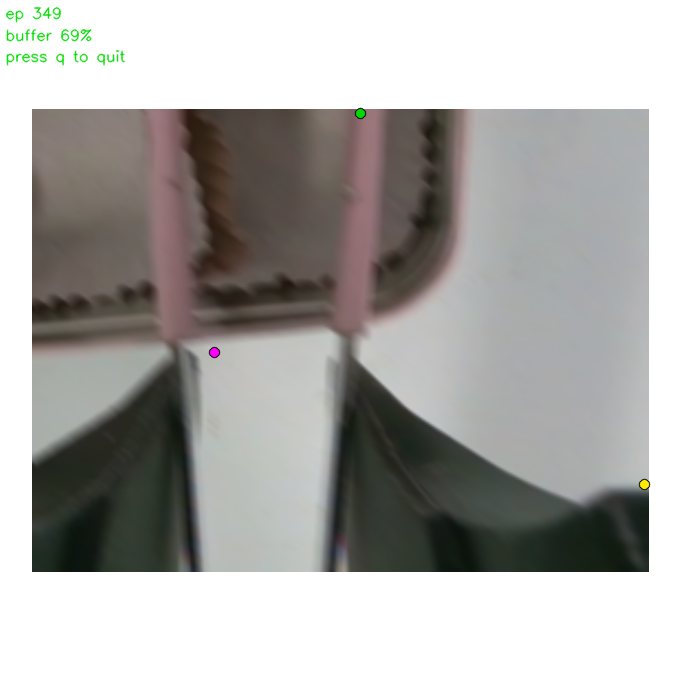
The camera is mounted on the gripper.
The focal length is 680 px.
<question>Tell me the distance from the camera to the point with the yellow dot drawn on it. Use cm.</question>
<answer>About 26.6 centimetres</answer>
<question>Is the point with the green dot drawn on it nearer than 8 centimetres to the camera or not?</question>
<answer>No</answer>
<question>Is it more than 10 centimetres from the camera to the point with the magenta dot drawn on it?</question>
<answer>Yes</answer>
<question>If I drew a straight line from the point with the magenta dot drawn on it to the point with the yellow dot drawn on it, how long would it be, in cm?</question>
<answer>About 16.7 centimetres</answer>
